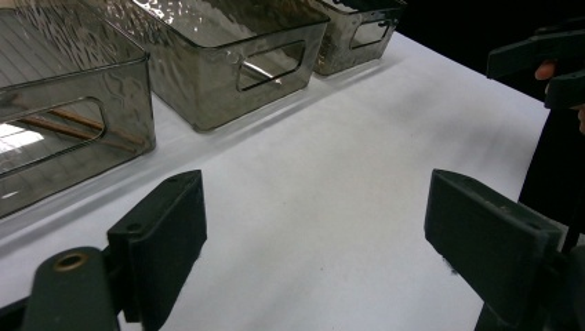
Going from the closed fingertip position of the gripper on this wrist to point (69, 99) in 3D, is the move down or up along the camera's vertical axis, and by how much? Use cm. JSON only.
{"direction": "up", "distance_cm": 4.2}

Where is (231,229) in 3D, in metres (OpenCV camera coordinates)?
(-0.040, 0.042, 0.197)

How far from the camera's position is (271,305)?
170 millimetres

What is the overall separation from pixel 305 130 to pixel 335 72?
12.6 centimetres

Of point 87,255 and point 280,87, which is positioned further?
point 280,87

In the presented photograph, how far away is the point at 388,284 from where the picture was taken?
0.640ft

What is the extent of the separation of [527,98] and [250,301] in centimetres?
52.4

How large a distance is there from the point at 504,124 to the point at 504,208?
1.295 ft

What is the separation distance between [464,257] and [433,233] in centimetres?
1.3

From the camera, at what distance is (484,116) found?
0.393m

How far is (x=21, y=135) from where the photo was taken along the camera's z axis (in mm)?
208

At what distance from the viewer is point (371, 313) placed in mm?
180

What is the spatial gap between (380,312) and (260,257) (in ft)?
0.265

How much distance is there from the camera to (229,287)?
172mm

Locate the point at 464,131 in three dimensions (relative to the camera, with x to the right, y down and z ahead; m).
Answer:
(0.204, -0.040, 0.354)

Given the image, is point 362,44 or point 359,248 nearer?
point 359,248

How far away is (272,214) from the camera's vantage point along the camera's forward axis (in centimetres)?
21.3

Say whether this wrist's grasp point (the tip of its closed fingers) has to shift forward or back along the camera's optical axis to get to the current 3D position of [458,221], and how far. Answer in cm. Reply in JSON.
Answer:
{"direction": "back", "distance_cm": 3.1}

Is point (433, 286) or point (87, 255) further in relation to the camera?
point (433, 286)

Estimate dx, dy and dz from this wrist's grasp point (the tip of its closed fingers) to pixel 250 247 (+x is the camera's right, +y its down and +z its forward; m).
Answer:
(-0.036, 0.045, 0.078)

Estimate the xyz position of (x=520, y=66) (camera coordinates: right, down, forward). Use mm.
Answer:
(206, -89, 268)

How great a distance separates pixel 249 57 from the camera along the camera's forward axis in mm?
231

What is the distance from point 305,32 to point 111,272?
253 millimetres

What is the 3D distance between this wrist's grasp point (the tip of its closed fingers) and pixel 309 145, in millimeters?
162

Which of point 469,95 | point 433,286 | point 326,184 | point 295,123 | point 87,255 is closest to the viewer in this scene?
point 87,255

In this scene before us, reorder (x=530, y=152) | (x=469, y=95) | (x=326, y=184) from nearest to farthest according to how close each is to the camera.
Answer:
(x=326, y=184)
(x=530, y=152)
(x=469, y=95)

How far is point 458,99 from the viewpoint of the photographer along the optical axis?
1.343 ft
